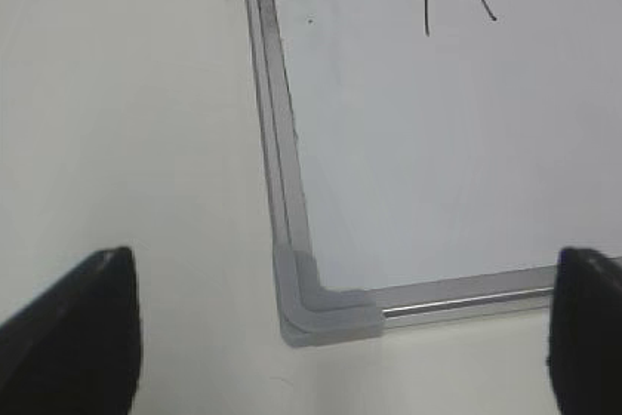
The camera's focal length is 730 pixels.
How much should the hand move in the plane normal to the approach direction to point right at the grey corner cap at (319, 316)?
left by 0.3 cm / down by 14.2 cm
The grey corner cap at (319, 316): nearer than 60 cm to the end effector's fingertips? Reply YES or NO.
YES
